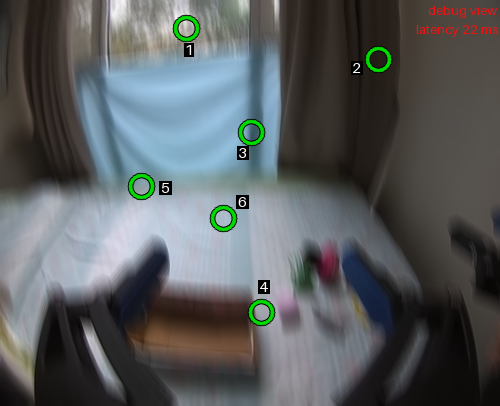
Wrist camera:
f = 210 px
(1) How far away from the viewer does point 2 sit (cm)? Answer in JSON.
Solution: {"answer_cm": 61.7}
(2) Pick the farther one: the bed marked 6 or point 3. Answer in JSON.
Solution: {"answer": "point 3"}
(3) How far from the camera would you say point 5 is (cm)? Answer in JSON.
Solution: {"answer_cm": 93.9}
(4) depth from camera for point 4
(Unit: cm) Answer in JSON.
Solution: {"answer_cm": 51.0}
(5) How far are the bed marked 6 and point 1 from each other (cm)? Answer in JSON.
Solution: {"answer_cm": 97.8}
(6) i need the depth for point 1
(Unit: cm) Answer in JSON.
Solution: {"answer_cm": 73.3}
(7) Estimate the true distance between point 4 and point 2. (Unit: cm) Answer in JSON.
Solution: {"answer_cm": 109.7}
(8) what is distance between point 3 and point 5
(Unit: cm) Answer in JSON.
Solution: {"answer_cm": 67.3}
